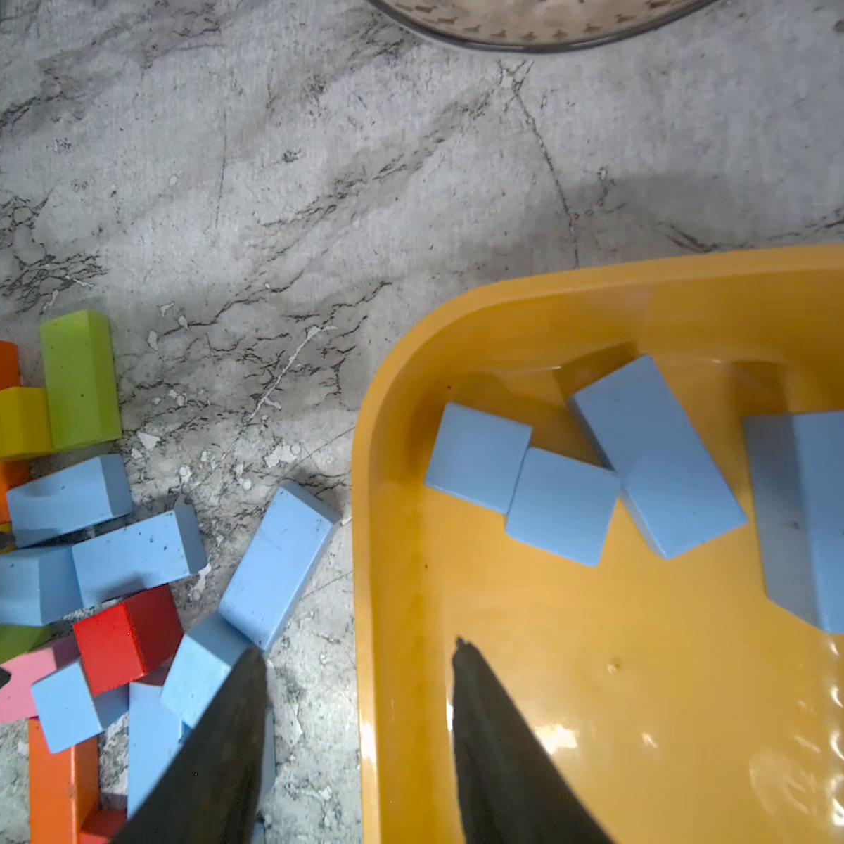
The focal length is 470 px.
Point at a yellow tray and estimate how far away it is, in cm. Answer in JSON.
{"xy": [722, 725], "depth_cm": 16.6}
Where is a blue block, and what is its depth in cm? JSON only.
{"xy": [802, 449], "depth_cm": 14.2}
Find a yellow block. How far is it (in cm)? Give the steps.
Pixel: (9, 414)
Endpoints: (6, 389), (15, 459)
Size in the image = √((15 - 6)² + (459 - 389)²) = 71 px
Physical size ≈ 3.1 cm
Distance from the camera = focal length · physical size / size in the image = 470 · 3.1 / 71 = 20.5 cm
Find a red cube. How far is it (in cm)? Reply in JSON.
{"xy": [126, 637], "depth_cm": 20.3}
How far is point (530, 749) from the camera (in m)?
0.069
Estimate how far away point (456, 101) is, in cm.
20.4
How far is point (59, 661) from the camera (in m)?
0.230
